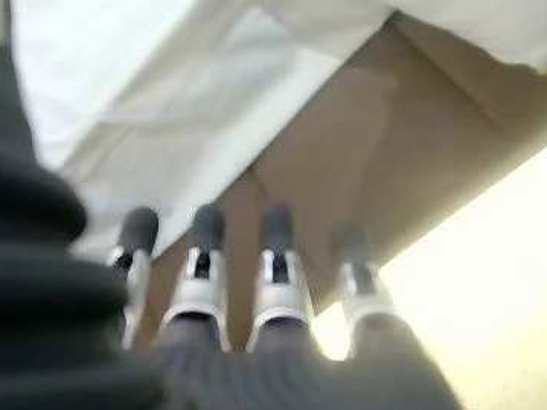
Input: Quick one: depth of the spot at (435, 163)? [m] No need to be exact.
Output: 0.46
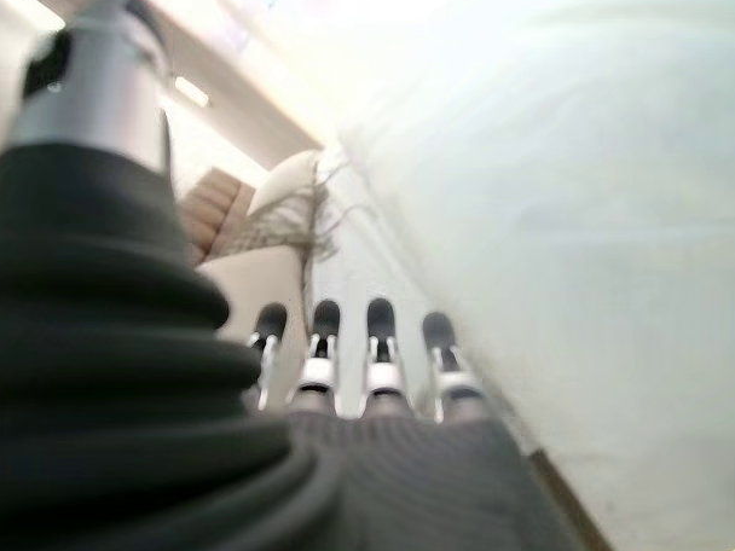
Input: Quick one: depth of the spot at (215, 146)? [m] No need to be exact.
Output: 2.65
